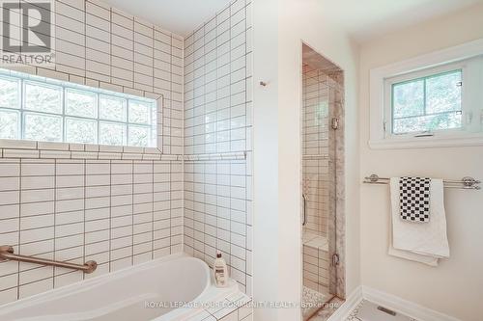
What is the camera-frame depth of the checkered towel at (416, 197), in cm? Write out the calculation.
Opposite edges: (415, 177), (415, 222)
Physical size across the line of sight ≈ 34.8 cm
Size in the image = 222 - 177 = 45 px
Focal length ≈ 220 px
Distance = focal length × physical size / size in the image = 220 × 34.8 / 45 = 170.1 cm
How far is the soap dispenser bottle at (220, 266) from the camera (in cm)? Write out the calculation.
Opposite edges: (219, 251), (221, 286)
Physical size across the line of sight ≈ 23.6 cm
Size in the image = √((221 - 219)² + (286 - 251)²) = 35 px
Distance = focal length × physical size / size in the image = 220 × 23.6 / 35 = 148.3 cm
